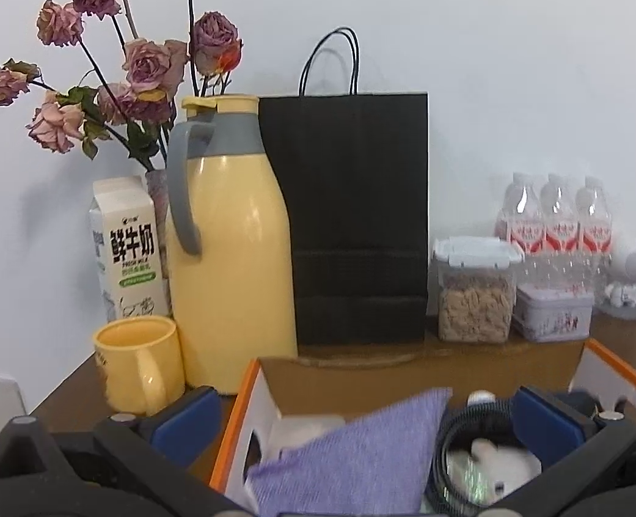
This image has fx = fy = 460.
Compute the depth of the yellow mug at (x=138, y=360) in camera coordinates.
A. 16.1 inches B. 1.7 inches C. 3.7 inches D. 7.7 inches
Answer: A
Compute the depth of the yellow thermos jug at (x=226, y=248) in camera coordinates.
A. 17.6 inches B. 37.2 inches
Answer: A
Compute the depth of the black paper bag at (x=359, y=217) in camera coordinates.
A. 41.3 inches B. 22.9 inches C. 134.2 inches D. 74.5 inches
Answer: B
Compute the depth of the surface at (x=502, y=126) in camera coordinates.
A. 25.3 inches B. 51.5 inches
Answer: A
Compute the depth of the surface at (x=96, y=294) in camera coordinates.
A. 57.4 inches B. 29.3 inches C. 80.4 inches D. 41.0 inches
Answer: B
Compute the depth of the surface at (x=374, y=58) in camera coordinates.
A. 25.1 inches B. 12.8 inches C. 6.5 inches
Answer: A
